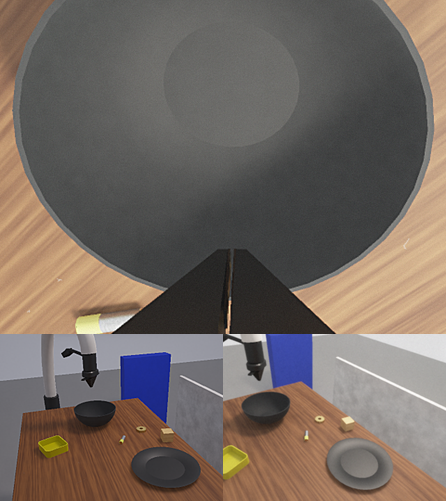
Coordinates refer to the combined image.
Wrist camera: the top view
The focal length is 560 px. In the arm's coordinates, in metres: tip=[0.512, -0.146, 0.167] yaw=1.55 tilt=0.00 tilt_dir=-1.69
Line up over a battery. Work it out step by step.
Battery: at (103, 321)
Going straight down, the gripper lands at: (245, 58)
Error right in the picture ≈ -0.108 m
Error up in the picture ≈ -0.204 m
Picture right, in the arm's axes = (cos(yaw), sin(yaw)) = (cos(1.55), sin(1.55)) = (0.021, 1.000)
Picture up, in the arm's axes = (-sin(yaw), cos(yaw)) = (-1.000, 0.021)
Move = error right × picture right + error up × picture up = -0.108 × (0.021, 1.000) + (-0.204) × (-1.000, 0.021) = (0.202, -0.112) m
Target = tip + move = (0.512, -0.146) + (0.202, -0.112) = (0.714, -0.258) m
Distance to move = √(0.202² + (-0.112)²) = 0.231 m
Lined up already (within 0.02 m)? 0.231 ≥ 0.02, so no
